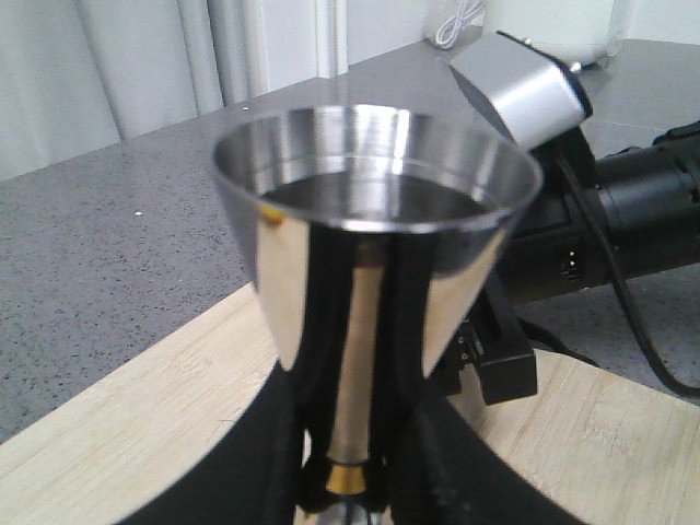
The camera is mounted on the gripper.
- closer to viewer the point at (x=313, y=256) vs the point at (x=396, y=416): The point at (x=313, y=256).
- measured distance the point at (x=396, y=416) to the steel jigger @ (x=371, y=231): 3.8 cm.
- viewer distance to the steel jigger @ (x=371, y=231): 6.0 cm.
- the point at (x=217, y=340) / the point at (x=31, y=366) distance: 10.5 cm.
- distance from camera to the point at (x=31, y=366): 29.7 cm.
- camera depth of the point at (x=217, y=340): 28.7 cm.
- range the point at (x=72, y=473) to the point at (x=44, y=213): 29.9 cm.
